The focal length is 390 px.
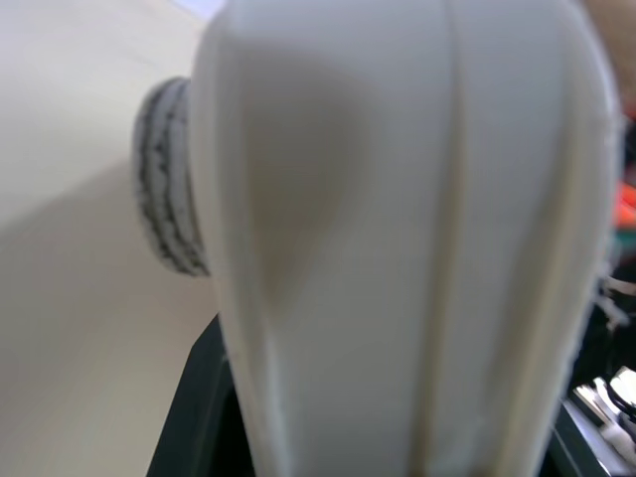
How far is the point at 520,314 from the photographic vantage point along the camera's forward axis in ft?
0.20

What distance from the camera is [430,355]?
62 millimetres

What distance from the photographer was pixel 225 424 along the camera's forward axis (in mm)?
60

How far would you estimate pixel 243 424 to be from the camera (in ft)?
0.21

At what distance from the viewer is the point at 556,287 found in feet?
0.20

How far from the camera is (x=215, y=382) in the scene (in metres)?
0.06

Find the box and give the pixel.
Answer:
(397,238)

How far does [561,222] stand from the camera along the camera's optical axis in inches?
2.26

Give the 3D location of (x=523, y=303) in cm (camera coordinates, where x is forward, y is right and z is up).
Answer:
(6.0, 3.2, -1.0)

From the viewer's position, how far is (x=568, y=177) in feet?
0.18

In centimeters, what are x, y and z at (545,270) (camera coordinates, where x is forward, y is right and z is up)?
(5.9, 3.4, -0.5)
